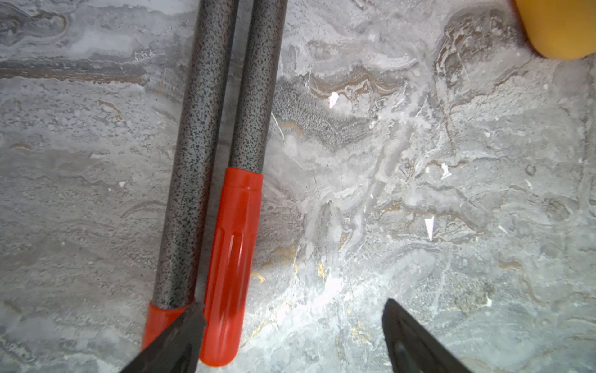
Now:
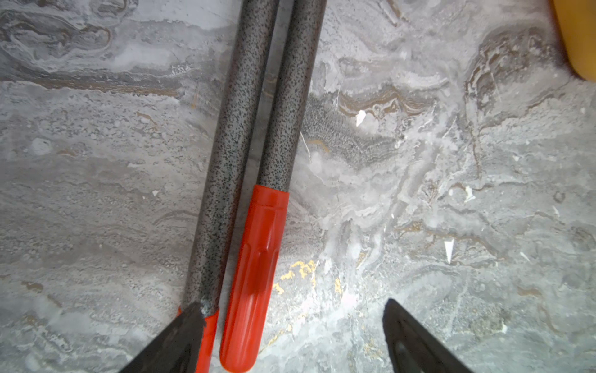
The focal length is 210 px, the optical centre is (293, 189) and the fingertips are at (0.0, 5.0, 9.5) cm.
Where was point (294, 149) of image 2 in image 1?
[265, 130]
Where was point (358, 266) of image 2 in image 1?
[340, 248]
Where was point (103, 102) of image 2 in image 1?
[61, 91]
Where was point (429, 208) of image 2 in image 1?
[407, 187]
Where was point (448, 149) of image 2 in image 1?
[421, 127]
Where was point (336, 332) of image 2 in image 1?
[322, 318]
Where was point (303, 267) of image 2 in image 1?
[283, 253]
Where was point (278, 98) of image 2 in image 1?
[245, 77]
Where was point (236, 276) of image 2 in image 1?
[211, 264]
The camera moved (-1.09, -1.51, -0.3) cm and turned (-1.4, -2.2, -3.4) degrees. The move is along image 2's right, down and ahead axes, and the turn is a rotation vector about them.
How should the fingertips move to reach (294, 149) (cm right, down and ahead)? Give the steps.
Same point in image 1: (265, 130)
Lens distortion: small
With the camera's turn undone = (265, 130) rotated by (1.4, 2.2, 3.4) degrees = (277, 123)
Parallax in y = 123 - 149 = -26 px
Pixels from centre = 123 - 189 = -66 px
Depth = (focal length · move down - pixels from centre · move ahead) / parallax = (210 · (-1.51) - (-66) · (-0.3)) / (-26) = (-317.1 - 19.8) / (-26) = -336.9 / (-26) = 13.0 cm
Right of the camera ≈ 0.1 cm
Down from the camera ≈ -2.3 cm
Offset = (right, down, depth) - fingertips = (0.1, -2.3, 13.0) - (0.0, 5.0, 9.5) = (0.1, -7.3, 3.5) cm
Between the fingers? no
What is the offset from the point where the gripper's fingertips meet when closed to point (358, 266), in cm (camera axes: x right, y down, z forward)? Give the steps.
Same point in image 1: (340, 248)
Lens distortion: small, but non-square pixels can throw off triangulation
Depth by eye ≈ 16.5 cm
Right of the camera ≈ 5.1 cm
Down from the camera ≈ 5.6 cm
Offset = (right, down, depth) - fingertips = (5.1, 5.6, 16.5) - (0.0, 5.0, 9.5) = (5.1, 0.6, 7.0) cm
Between the fingers? no
